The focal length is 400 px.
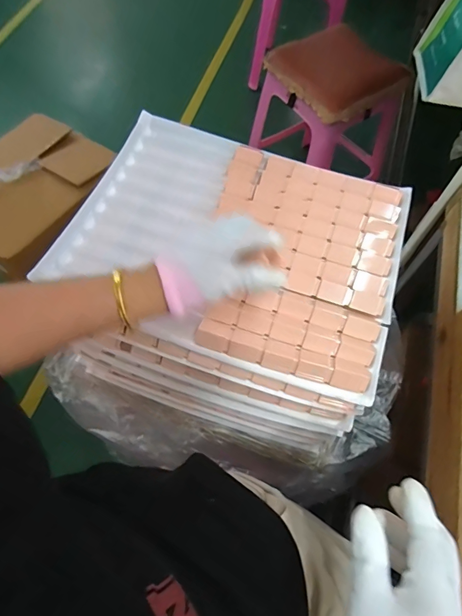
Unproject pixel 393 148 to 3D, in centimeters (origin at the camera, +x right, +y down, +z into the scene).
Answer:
(54.4, -53.3, 133.5)

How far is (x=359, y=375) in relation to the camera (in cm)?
40.9

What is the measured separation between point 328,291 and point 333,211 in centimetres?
11.8

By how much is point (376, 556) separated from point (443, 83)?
20.97 inches

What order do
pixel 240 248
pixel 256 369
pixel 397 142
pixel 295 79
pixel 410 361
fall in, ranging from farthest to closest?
1. pixel 397 142
2. pixel 295 79
3. pixel 410 361
4. pixel 256 369
5. pixel 240 248

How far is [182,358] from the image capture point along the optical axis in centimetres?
44.7

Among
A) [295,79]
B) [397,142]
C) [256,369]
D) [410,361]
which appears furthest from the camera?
[397,142]

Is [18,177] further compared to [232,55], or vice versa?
[232,55]

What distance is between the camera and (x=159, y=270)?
1.141 ft

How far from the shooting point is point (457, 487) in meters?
0.401

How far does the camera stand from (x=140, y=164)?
0.555m

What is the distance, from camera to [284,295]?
0.444 metres

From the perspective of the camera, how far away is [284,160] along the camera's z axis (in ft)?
1.793

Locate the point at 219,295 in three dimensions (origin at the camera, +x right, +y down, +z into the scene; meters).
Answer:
(-0.010, -0.011, 0.359)

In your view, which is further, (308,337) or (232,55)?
(232,55)

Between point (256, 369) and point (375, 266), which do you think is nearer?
point (256, 369)

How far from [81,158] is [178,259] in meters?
0.965

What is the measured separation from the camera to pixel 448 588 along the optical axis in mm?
254

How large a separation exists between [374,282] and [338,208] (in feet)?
0.366

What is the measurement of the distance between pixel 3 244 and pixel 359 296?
1.016 metres

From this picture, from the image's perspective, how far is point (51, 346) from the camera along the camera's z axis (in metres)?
0.357

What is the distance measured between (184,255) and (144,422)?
382mm

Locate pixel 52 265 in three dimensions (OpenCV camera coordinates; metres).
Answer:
(-0.201, -0.048, 0.450)
